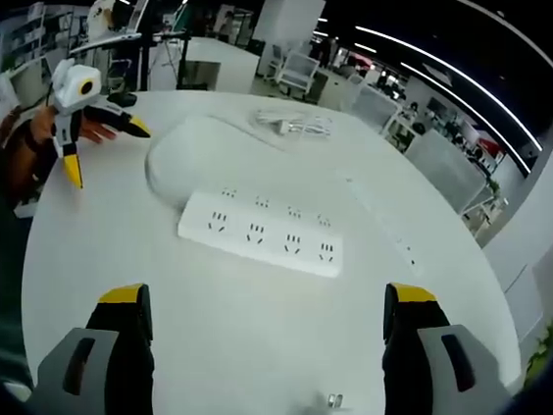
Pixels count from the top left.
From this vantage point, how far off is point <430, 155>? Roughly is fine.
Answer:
About 34 in.
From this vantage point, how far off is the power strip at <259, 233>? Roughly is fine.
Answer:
About 9 in.
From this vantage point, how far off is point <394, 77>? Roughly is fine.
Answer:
About 142 in.
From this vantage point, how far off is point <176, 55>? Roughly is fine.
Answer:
About 52 in.
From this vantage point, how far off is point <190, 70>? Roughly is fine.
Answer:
About 64 in.
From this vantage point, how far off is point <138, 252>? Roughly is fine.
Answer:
About 8 in.
